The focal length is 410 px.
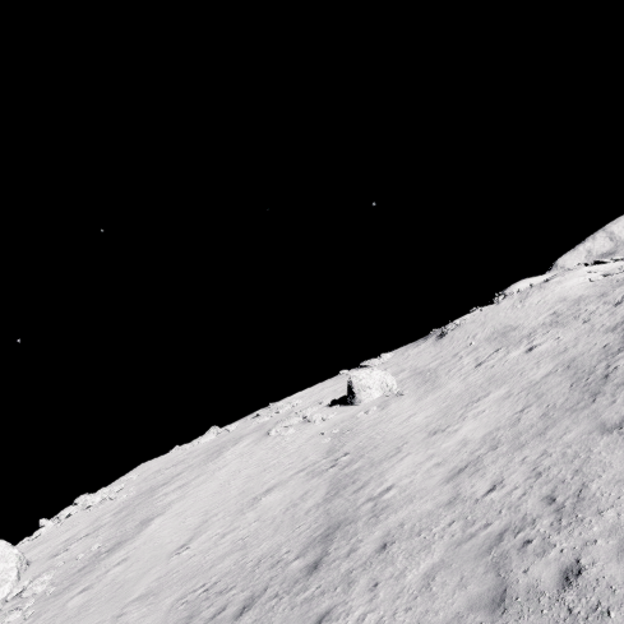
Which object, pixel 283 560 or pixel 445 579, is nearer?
pixel 445 579

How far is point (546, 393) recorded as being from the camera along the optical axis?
46.8 feet

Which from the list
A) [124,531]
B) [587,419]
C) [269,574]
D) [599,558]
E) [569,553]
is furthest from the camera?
[124,531]

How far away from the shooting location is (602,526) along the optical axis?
661 centimetres

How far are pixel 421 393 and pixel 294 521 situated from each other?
11.6 m

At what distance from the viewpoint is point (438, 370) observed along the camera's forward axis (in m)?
27.3

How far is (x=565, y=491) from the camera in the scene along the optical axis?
812cm

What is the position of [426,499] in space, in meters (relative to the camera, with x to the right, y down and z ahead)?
(3.24, 5.32, 11.25)

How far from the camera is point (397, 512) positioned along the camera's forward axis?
37.5ft

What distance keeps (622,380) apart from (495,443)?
415 centimetres

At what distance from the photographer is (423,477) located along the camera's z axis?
42.2ft

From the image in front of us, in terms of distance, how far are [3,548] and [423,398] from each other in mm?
25302

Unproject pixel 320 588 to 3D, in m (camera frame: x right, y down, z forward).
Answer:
(0.23, 6.65, 9.58)

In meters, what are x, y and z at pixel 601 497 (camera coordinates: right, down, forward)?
(5.39, 3.47, 7.35)

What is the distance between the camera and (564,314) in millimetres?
26062

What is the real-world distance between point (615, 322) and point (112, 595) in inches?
957

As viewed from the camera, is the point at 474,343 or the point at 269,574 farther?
the point at 474,343

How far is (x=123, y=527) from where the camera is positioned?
23.2 m

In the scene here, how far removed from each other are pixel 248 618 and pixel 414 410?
13.2 meters

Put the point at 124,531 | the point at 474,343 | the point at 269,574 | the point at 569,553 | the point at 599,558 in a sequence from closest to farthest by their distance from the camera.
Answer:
the point at 599,558 → the point at 569,553 → the point at 269,574 → the point at 124,531 → the point at 474,343

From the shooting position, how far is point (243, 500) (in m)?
19.2

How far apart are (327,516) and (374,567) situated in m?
4.61
